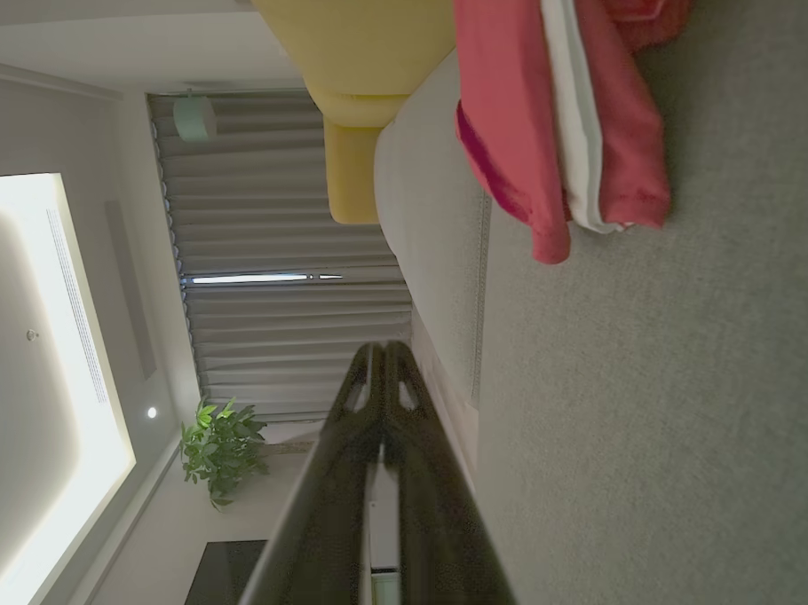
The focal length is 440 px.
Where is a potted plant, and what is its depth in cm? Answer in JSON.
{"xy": [224, 451], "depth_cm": 334.1}
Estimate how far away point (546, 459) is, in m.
0.26
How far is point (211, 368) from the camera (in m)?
4.08
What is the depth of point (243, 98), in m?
3.29
